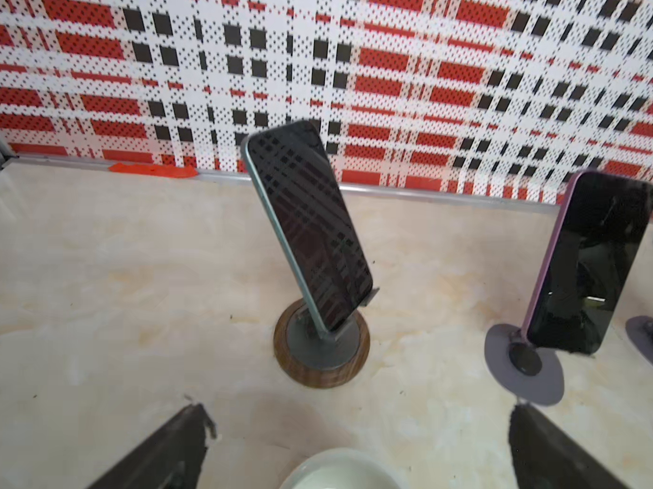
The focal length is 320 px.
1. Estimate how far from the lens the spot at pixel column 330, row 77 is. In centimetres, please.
44.5 cm from the camera.
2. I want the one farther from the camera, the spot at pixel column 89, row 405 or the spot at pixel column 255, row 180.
The spot at pixel column 89, row 405, I'd say.
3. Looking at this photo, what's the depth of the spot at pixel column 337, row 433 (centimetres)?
26.2 cm, roughly.
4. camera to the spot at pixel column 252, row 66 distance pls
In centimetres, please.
Roughly 43.4 cm.
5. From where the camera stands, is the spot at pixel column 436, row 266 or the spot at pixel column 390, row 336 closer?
Going with the spot at pixel column 390, row 336.
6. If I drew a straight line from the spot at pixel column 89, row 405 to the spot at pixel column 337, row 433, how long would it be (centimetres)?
Around 19.3 cm, point to point.
